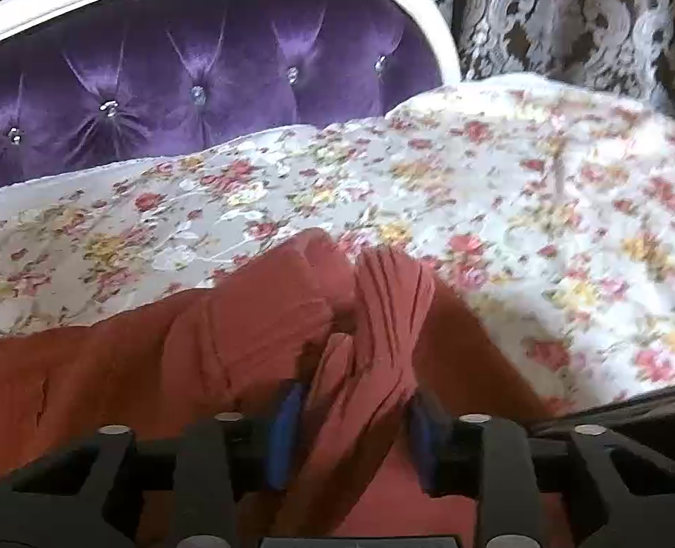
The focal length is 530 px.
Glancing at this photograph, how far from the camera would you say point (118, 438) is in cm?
9.0

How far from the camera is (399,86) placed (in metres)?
0.594

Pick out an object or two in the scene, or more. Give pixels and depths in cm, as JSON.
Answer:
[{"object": "floral bedspread", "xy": [607, 225], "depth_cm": 39.1}, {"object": "purple headboard", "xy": [150, 101], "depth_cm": 47.7}]

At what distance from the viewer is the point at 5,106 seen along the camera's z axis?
16.51 inches

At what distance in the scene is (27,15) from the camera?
0.412 m

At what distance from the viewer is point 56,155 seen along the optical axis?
0.460m

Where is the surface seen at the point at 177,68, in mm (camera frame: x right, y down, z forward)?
(-159, -202, 474)

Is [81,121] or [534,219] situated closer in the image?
[534,219]

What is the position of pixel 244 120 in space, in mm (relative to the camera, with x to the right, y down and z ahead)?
(-98, -160, 529)

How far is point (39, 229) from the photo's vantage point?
393 mm

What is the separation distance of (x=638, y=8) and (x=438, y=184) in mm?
493

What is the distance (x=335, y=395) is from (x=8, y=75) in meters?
0.468

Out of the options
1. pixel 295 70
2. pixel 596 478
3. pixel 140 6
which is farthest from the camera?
pixel 295 70

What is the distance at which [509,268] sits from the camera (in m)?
0.349

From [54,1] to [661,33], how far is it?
2.631 ft

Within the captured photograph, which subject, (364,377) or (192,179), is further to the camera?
(192,179)

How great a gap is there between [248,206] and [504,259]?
0.670 feet

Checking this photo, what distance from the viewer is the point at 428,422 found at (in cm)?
11.3
